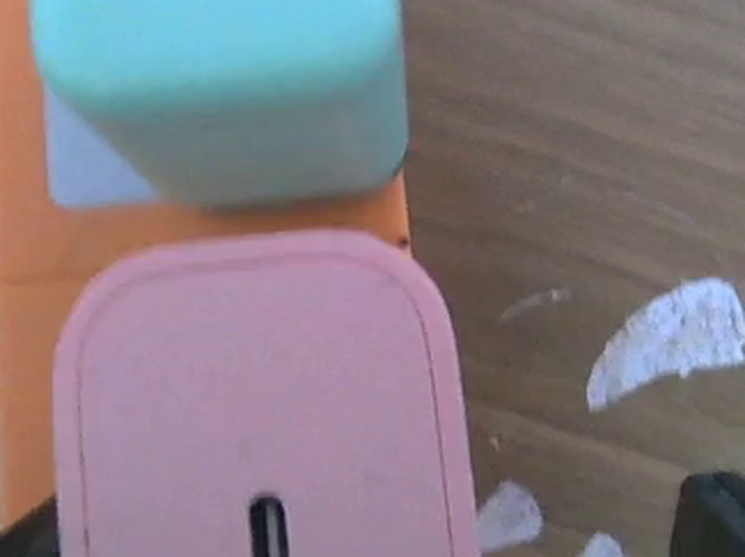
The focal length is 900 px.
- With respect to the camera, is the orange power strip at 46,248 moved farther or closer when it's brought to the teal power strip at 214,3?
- Closer.
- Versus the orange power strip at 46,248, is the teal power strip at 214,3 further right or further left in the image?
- Right.
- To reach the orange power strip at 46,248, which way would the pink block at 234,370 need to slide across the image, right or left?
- Left.
